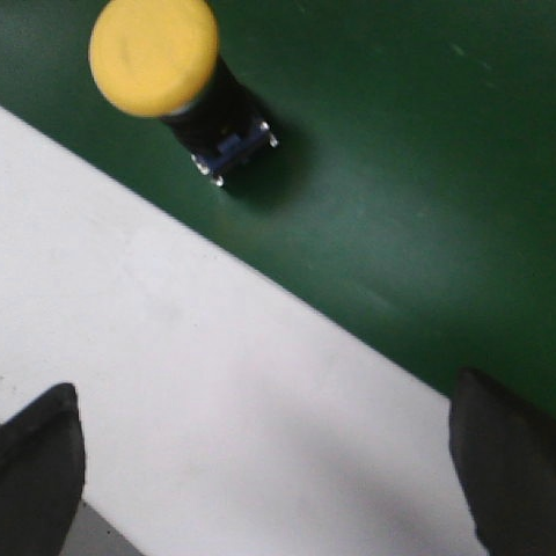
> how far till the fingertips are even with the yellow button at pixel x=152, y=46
2.7 inches
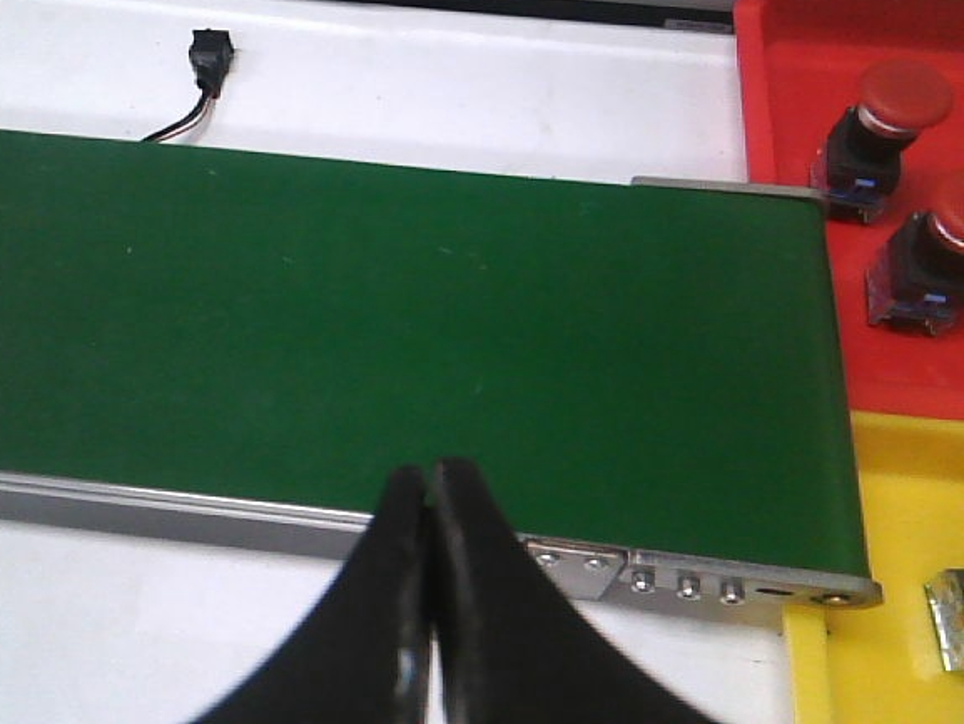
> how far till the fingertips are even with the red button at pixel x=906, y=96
9.8 inches
